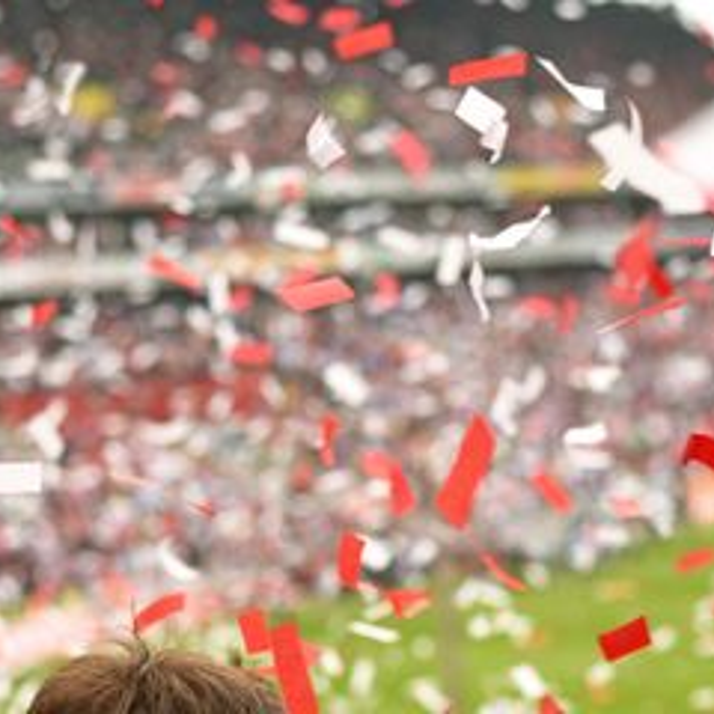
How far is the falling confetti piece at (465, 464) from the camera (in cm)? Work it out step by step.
Edges: (488, 418), (447, 523)
True size: about 29.9 cm
Size in pixels = sqrt((488 - 447)^2 + (523 - 418)^2) = 113 px
Focal length: about 1950 px
Distance from the camera = focal length * true size / size in pixels = 1950 * 29.9 / 113 = 516.0 cm
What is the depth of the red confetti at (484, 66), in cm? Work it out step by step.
Edges: (447, 75), (529, 62)
True size: about 21.0 cm
Size in pixels = sqrt((529 - 447)^2 + (75 - 62)^2) = 83 px
Distance from the camera = focal length * true size / size in pixels = 1950 * 21.0 / 83 = 493.4 cm
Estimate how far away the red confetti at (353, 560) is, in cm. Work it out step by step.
Edges: (354, 532), (346, 588)
True size: about 13.7 cm
Size in pixels = sqrt((354 - 346)^2 + (588 - 532)^2) = 57 px
Distance from the camera = focal length * true size / size in pixels = 1950 * 13.7 / 57 = 468.7 cm
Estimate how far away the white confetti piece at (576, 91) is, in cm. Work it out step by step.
Edges: (535, 61), (606, 99)
True size: about 19.3 cm
Size in pixels = sqrt((606 - 535)^2 + (99 - 61)^2) = 81 px
Distance from the camera = focal length * true size / size in pixels = 1950 * 19.3 / 81 = 464.6 cm
